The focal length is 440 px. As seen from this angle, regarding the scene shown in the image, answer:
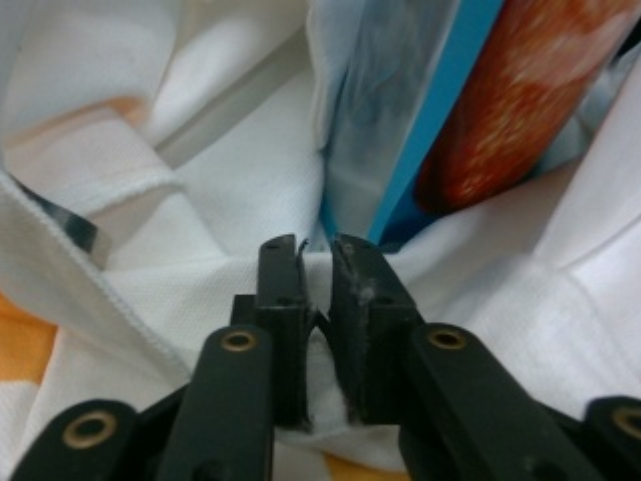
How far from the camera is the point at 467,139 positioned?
108 millimetres

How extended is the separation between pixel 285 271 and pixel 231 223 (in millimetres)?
61

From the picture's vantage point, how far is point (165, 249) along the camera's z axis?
12.7cm

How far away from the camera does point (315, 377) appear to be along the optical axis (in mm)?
87

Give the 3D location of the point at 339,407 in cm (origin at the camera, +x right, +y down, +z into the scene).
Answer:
(0.3, 3.1, 8.2)

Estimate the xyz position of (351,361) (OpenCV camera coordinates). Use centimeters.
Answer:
(0.5, 2.2, 8.0)

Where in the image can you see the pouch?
(457,111)

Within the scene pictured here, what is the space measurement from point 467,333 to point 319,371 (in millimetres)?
31

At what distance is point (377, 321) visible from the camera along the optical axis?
0.244 feet

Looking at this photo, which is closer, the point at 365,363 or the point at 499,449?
the point at 499,449

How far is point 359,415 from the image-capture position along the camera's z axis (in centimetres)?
7.8

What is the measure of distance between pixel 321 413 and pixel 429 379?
1.04 inches

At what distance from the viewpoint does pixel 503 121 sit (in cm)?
10.3

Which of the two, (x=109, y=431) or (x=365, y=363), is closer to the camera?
(x=109, y=431)

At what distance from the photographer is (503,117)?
0.333 feet

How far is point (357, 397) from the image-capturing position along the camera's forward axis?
0.078 meters
